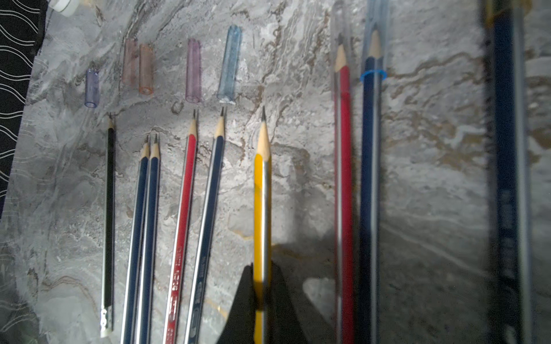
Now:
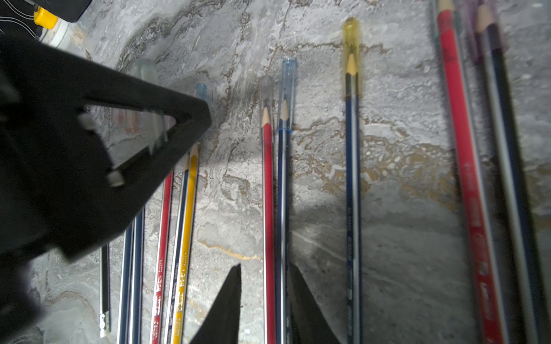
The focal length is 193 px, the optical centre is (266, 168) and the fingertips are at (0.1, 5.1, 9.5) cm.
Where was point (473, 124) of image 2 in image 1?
out of view
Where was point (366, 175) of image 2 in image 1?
[530, 140]
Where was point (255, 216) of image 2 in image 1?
[317, 200]
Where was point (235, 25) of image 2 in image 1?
out of view
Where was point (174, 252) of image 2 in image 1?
[198, 242]
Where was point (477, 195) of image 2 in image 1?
out of view
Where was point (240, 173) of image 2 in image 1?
[295, 140]
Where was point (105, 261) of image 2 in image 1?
[110, 246]
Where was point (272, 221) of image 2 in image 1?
[348, 208]
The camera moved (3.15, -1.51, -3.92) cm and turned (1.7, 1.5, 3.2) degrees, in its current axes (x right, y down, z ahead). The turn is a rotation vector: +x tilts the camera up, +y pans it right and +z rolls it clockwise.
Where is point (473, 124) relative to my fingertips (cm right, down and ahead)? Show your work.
In image 1: out of view, so can't triangulate
Depth ≈ 8.4 cm
Right of the camera = (x - centre x) * depth / focal length = (473 - 266) * 8.4 / 193 = 9.0 cm
Down from the camera = (y - centre y) * depth / focal length = (124 - 168) * 8.4 / 193 = -1.9 cm
From the fingertips = (right, down, depth) - fingertips = (9.0, -1.9, 8.4) - (0.1, 5.1, 9.5) = (8.9, -7.0, -1.1) cm
Between the fingers? no
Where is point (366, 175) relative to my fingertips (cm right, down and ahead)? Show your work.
In image 1: (530, 140)
Lens distortion: small
Corrected for the turn = (530, 140) rotated by (-1.7, -1.5, -3.2) degrees = (513, 133)
Shift in x = 513 - 366 = 147 px
Pixels from centre = 513 - 266 = 247 px
Depth = (focal length * move right - pixels from centre * move ahead) / shift = (193 * 3.15 - 247 * (-3.92)) / 147 = (607.95 - (-968.24)) / 147 = 1576.19 / 147 = 10.7 cm
Right of the camera = (x - centre x) * depth / focal length = (366 - 266) * 10.7 / 193 = 5.5 cm
Down from the camera = (y - centre y) * depth / focal length = (175 - 168) * 10.7 / 193 = 0.4 cm
From the fingertips = (right, down, depth) - fingertips = (5.5, 0.4, 10.7) - (0.1, 5.1, 9.5) = (5.4, -4.7, 1.2) cm
Between the fingers? no
